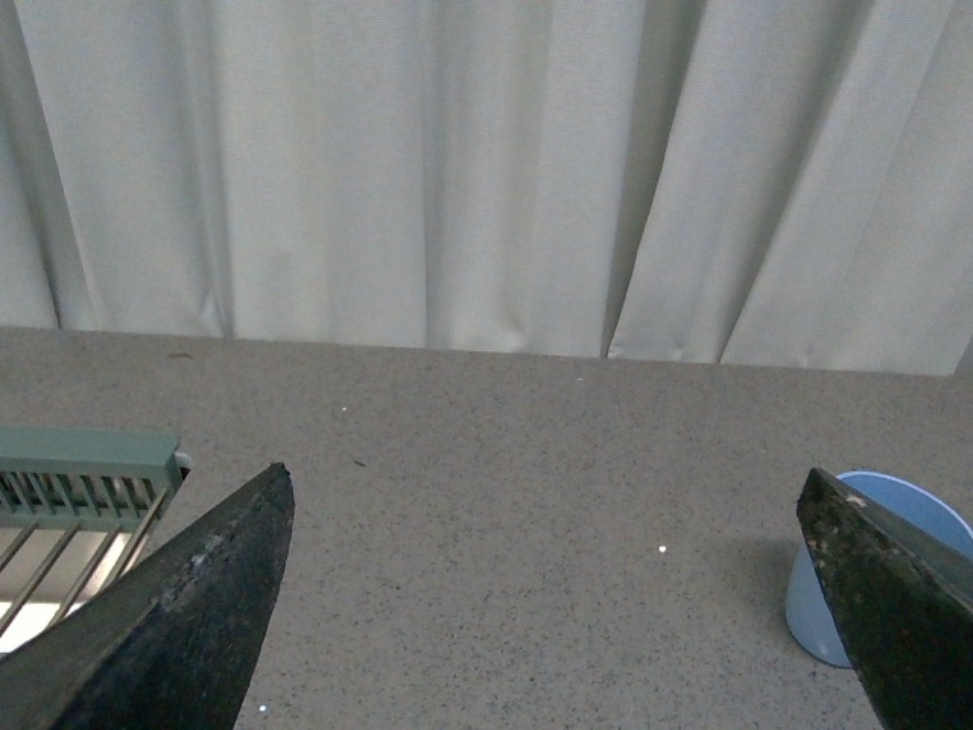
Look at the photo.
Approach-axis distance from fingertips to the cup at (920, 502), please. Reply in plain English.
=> Approx. 19.1 centimetres.
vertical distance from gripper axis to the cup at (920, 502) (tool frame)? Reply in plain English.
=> A correction of 17.7 centimetres down.
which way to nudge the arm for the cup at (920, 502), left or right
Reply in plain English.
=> right
